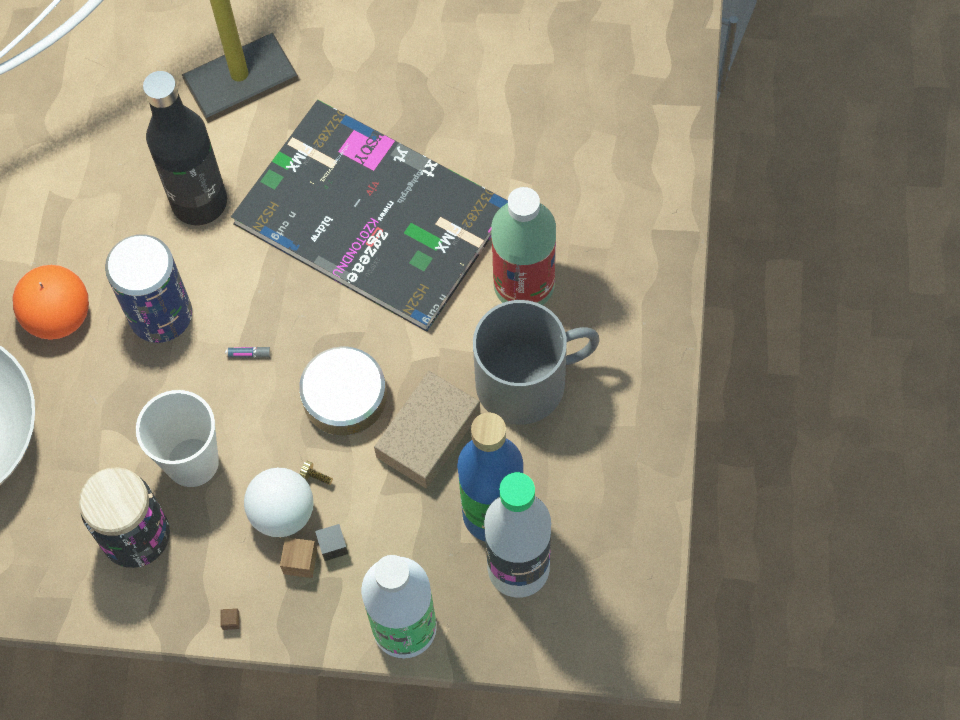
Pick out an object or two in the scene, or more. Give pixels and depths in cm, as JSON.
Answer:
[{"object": "bolt", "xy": [313, 473], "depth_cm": 183.0}, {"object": "cup", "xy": [180, 436], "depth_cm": 184.7}]

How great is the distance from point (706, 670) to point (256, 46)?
3.412 ft

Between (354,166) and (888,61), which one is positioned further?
(888,61)

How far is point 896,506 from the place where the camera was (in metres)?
2.571

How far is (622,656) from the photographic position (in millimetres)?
1765

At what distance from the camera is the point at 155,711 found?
2484 mm

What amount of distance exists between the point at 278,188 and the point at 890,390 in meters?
1.072

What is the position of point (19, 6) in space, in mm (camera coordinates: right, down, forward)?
(-510, -392, 2067)

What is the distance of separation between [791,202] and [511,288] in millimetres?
1005

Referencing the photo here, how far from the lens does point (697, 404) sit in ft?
6.115

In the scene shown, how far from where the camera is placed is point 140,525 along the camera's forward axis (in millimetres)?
1727

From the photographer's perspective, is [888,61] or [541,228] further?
[888,61]

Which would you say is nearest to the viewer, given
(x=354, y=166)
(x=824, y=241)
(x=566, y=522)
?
(x=566, y=522)

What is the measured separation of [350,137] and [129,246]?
0.946 ft

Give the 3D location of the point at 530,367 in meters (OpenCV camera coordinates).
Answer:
(0.051, 0.008, 1.879)

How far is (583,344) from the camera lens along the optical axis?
1.891 m

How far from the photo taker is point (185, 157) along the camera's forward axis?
182.7 centimetres

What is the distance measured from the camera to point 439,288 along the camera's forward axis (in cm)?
190.1
